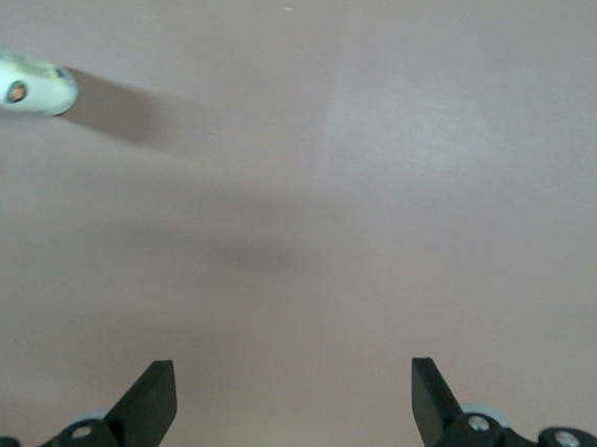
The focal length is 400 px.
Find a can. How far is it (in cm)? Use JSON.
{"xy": [27, 87], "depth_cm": 47.2}
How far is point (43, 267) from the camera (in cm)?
62.2
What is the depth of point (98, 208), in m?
0.603
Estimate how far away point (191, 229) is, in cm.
60.2
